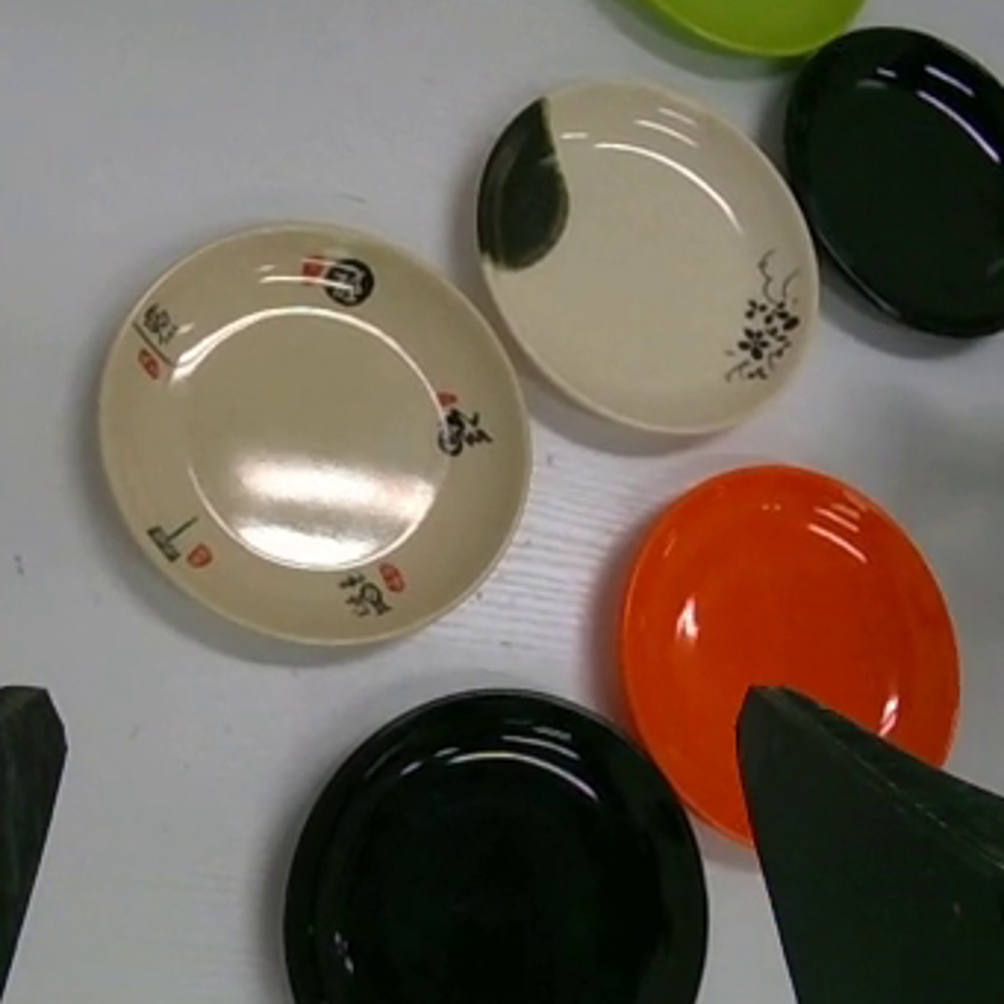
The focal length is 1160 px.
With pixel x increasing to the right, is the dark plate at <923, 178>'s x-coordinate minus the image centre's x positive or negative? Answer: positive
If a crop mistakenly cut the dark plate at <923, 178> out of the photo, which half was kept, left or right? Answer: left
